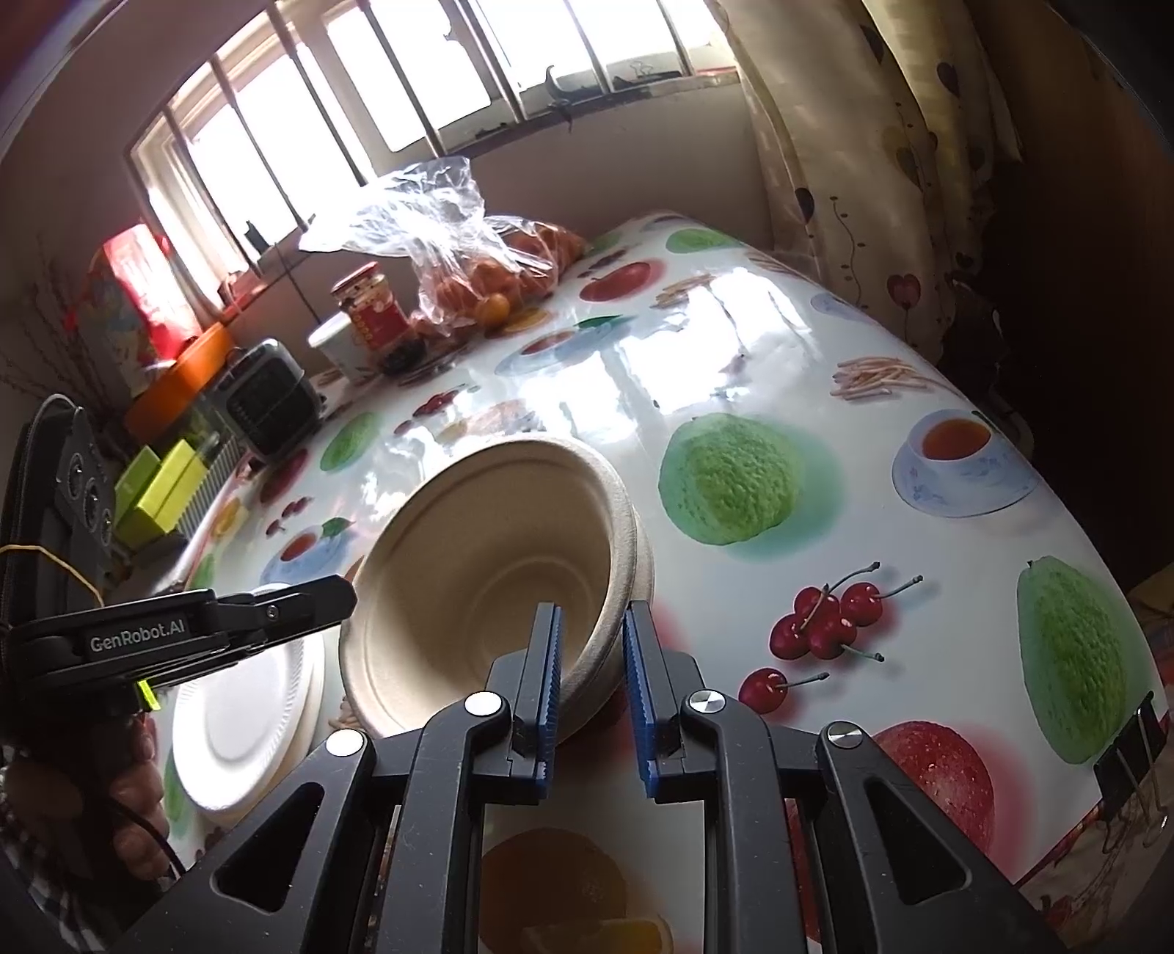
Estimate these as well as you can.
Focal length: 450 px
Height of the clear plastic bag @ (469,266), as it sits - 20.8 centimetres
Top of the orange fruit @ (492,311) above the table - 3.0 centimetres
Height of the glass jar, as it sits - 13.2 centimetres
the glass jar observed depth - 42.4 centimetres
